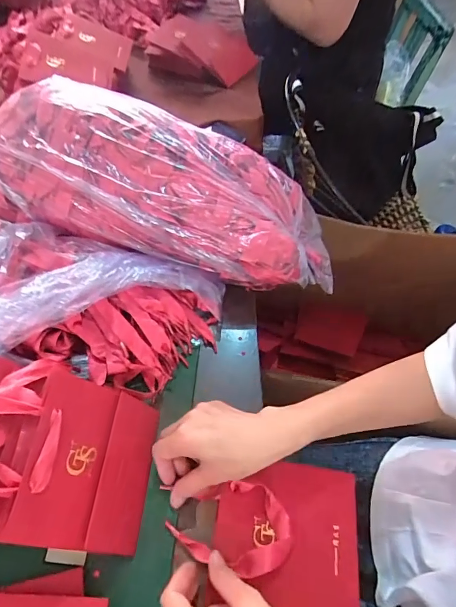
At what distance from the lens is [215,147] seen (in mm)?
534

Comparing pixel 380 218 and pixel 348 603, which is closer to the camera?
pixel 348 603

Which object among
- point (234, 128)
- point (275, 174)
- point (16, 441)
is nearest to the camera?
point (16, 441)

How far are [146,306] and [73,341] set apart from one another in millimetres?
94

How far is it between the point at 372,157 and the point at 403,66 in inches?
16.87

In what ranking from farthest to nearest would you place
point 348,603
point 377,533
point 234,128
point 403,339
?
point 403,339
point 234,128
point 377,533
point 348,603

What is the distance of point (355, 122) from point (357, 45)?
362 mm

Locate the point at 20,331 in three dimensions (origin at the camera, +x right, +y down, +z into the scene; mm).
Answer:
(-218, 29, 402)

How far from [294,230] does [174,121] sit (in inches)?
9.00

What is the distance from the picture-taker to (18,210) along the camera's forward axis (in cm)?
52.1

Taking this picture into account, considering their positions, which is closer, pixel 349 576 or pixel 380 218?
pixel 349 576

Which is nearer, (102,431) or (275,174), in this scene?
(102,431)

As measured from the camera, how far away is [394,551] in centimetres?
45.9

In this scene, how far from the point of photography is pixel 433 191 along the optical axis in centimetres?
129.3

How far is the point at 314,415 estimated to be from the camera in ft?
1.267

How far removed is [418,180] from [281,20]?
0.684 meters

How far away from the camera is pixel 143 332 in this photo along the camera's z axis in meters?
0.460

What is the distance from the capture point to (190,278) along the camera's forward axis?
19.45 inches

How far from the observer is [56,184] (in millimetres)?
497

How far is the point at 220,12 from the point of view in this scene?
1.030 meters

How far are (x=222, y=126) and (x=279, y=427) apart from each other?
1.816 ft

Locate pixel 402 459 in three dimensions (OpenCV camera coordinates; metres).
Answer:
(0.224, 0.201, 0.517)

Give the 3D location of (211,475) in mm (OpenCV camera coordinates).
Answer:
(-16, 164, 373)
